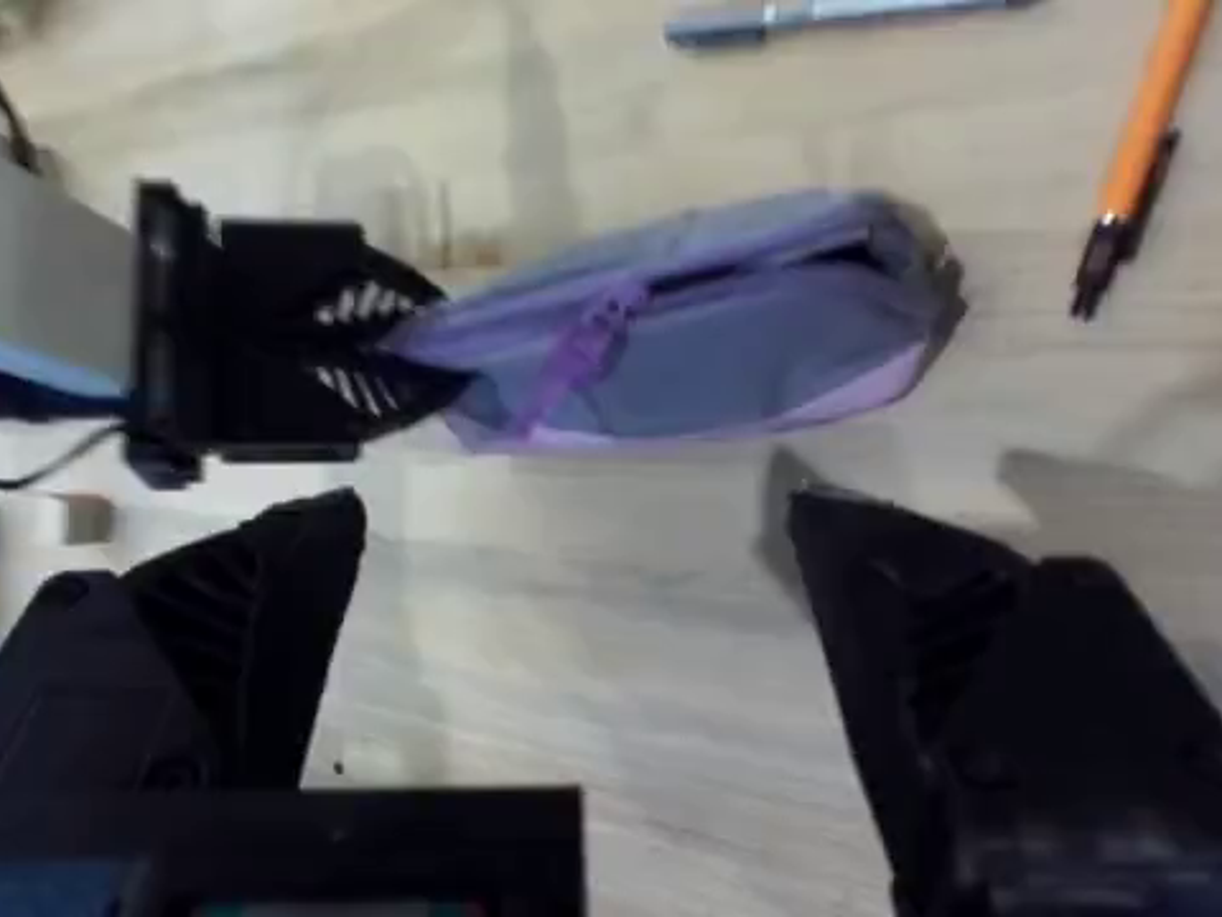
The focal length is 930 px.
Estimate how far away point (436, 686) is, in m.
0.473
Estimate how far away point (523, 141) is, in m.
0.445
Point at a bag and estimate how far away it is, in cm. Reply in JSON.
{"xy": [747, 319], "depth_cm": 29.5}
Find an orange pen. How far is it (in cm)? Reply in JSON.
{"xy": [1149, 141], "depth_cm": 29.9}
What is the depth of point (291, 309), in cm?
33.9
